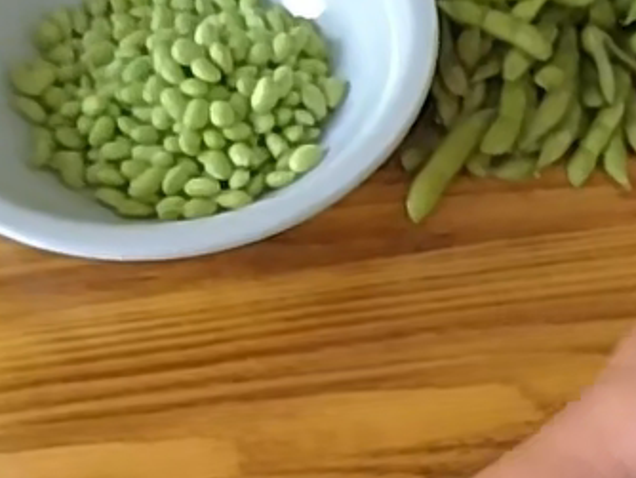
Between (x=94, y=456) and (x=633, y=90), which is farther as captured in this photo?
(x=633, y=90)

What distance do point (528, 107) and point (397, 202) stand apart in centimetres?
7.2

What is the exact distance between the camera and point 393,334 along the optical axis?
1.462 feet

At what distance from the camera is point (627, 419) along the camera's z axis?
33.7 cm

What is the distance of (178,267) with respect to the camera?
45.4cm

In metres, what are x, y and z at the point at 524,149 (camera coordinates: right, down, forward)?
(0.092, -0.040, 0.475)

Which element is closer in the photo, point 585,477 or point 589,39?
point 585,477

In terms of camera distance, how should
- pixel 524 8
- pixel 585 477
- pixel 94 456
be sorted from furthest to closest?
pixel 524 8 → pixel 94 456 → pixel 585 477

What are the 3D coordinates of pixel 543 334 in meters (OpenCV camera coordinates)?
(0.093, 0.039, 0.445)

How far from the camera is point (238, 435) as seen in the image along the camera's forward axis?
42.3 centimetres

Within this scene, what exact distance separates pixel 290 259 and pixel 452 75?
0.360 ft

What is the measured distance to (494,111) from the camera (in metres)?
0.472

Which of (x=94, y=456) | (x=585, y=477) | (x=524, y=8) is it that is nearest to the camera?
(x=585, y=477)

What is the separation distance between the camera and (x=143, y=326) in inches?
17.63

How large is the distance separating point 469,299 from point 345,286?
0.052 m

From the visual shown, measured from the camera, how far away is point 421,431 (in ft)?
1.394

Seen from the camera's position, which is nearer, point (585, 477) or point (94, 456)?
point (585, 477)

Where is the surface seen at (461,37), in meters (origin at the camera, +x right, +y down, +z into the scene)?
(0.063, -0.089, 0.468)

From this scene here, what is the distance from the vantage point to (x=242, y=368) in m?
0.436

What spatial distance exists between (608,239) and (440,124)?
0.090 meters

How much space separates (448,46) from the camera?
47.4cm

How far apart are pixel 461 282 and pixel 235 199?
102 millimetres

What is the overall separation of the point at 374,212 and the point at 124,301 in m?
0.112
